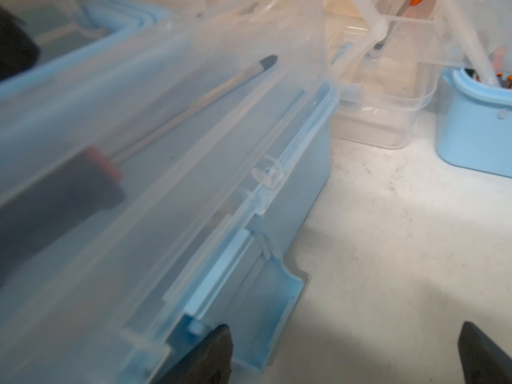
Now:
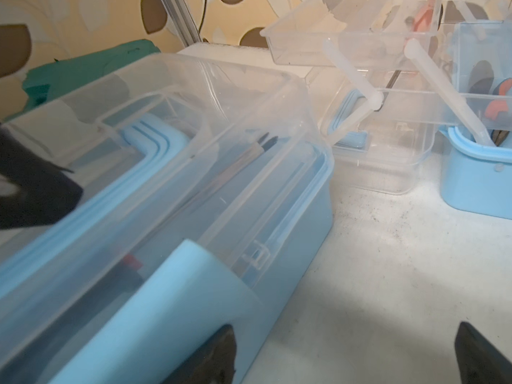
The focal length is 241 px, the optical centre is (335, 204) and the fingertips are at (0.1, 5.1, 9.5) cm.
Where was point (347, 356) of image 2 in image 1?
[340, 301]
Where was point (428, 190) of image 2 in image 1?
[423, 146]
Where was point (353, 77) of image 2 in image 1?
out of view
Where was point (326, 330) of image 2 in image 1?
[318, 277]
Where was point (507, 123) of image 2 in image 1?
out of view
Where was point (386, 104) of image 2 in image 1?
[389, 39]
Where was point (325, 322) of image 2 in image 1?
[317, 268]
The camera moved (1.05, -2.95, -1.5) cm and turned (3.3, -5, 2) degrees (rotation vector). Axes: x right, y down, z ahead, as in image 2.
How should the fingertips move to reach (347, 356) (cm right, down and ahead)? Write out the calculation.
Match in image 1: (340, 301)
Lens distortion: small, but non-square pixels can throw off triangulation
Estimated depth ≈ 16.2 cm
Right of the camera ≈ 0.8 cm
Down from the camera ≈ 9.6 cm
Offset = (right, down, depth) - fingertips = (0.8, 9.6, 16.2) - (0.1, 5.1, 9.5) = (0.7, 4.5, 6.7) cm
Between the fingers? no
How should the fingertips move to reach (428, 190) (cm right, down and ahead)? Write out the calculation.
Match in image 1: (423, 146)
Lens distortion: small, but non-square pixels can throw off triangulation
Estimated depth ≈ 24.8 cm
Right of the camera = (x - centre x) * depth / focal length = (428 - 335) * 24.8 / 241 = 9.6 cm
Down from the camera = (y - centre y) * depth / focal length = (190 - 204) * 24.8 / 241 = -1.4 cm
Offset = (right, down, depth) - fingertips = (9.6, -1.4, 24.8) - (0.1, 5.1, 9.5) = (9.5, -6.5, 15.3) cm
Between the fingers? no
